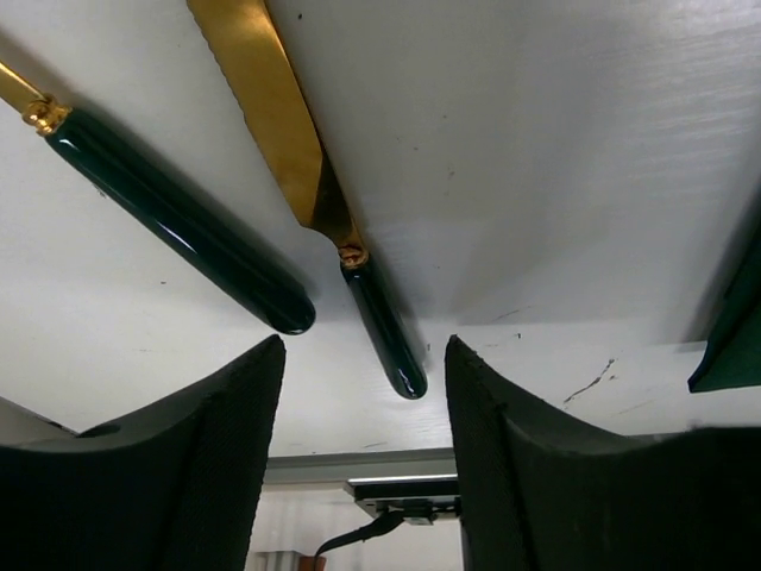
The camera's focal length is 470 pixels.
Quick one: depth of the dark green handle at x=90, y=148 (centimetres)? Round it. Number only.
10
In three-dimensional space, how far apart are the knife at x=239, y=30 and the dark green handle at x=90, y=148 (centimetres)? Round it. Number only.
4
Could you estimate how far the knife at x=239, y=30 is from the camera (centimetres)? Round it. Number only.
8
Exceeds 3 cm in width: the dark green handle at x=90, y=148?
nope
